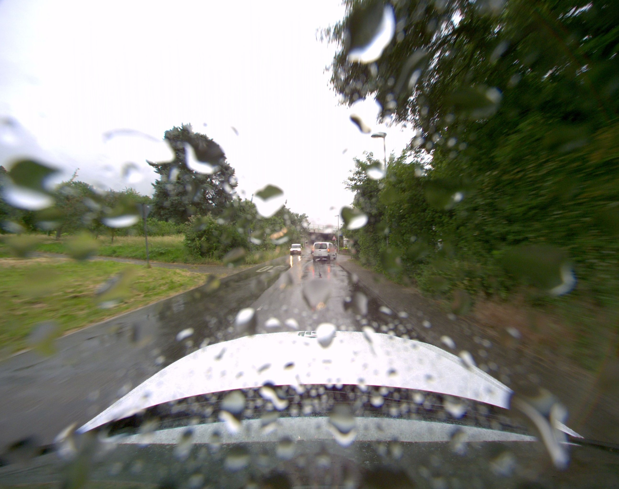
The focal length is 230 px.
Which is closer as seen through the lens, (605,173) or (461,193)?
(605,173)

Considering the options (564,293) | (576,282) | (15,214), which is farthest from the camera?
(15,214)

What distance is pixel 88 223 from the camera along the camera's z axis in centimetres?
2188

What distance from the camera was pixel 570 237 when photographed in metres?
3.03

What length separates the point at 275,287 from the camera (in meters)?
8.56

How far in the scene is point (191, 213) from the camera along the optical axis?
20234mm

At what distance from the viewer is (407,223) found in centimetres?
721

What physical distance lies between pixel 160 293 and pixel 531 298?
9.55 meters

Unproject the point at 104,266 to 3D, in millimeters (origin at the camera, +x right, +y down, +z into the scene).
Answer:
(-10132, 1133, 11200)

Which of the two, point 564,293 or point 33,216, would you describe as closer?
point 564,293

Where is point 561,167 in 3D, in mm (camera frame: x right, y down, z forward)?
(3285, -989, 3067)

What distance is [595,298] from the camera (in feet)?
8.46

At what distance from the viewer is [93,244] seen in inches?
862

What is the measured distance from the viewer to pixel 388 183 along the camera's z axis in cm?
710

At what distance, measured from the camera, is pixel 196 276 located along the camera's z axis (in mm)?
11371

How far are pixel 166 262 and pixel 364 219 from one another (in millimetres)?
14323

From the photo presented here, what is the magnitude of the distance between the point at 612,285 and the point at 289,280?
337 inches

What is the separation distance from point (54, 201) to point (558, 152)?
35929mm

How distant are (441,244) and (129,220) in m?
52.1

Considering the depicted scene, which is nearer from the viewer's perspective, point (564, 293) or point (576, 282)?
point (576, 282)

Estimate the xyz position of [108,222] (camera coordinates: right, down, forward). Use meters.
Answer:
(-20.67, -2.00, 23.29)

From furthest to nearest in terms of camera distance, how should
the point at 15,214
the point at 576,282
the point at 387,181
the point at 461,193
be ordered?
the point at 15,214, the point at 387,181, the point at 461,193, the point at 576,282

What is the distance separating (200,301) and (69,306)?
492 inches
